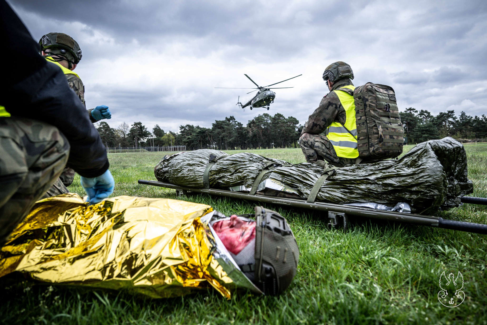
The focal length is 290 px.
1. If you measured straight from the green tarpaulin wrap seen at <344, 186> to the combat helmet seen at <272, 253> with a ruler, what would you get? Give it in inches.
29.1 in
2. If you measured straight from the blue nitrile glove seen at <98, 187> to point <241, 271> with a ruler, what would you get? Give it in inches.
23.9 in
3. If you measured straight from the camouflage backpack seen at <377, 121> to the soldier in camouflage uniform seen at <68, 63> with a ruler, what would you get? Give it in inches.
79.9 in
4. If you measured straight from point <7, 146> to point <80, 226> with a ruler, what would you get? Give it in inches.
16.4 in
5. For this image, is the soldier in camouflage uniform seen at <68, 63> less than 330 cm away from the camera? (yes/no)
yes
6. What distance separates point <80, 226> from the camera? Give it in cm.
99.3 cm
